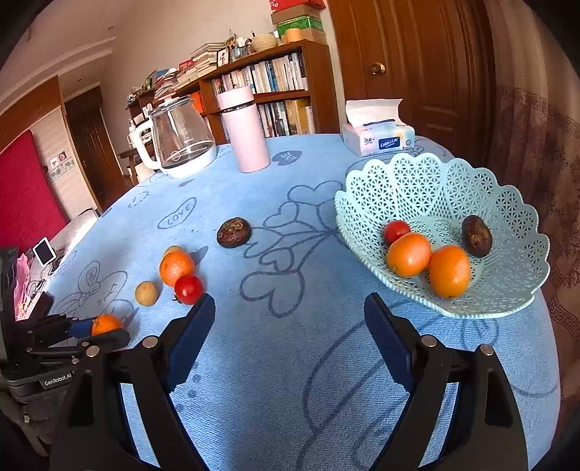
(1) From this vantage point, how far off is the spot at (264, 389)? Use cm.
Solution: 12.6
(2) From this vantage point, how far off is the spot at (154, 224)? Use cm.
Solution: 33.1
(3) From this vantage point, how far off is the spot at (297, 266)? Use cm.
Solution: 20.9
